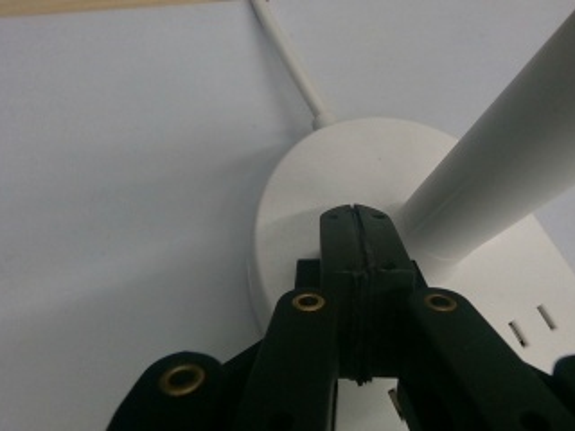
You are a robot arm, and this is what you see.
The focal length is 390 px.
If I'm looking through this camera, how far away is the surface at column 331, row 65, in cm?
roughly 19.0 cm

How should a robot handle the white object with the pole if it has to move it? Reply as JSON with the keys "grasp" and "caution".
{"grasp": "Hold the pole firmly near the base and keep it upright", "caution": "Do not pull on the attached cord or poke anything into the slots"}

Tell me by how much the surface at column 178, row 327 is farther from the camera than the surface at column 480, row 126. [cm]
roughly 5.3 cm

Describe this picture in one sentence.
A dark gripper with brass-colored rings at its joints is over a round white base that has a white pole rising from it, a cord at the back and outlet-like slots, all on a pale surface.

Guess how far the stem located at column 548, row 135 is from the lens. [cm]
roughly 6.1 cm

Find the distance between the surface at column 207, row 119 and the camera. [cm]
roughly 16.4 cm

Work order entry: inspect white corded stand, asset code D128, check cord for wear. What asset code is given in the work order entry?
Asset code D128

